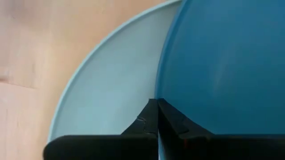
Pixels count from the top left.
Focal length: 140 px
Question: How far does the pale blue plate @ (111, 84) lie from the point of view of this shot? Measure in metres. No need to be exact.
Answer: 0.12m

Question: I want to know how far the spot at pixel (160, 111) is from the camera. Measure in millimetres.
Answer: 86mm

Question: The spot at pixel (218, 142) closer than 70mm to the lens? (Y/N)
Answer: Y

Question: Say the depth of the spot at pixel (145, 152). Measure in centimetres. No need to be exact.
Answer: 4cm

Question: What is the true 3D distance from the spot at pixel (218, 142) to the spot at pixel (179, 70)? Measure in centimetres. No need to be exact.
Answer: 8cm

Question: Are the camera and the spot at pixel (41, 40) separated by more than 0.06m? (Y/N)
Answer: Y

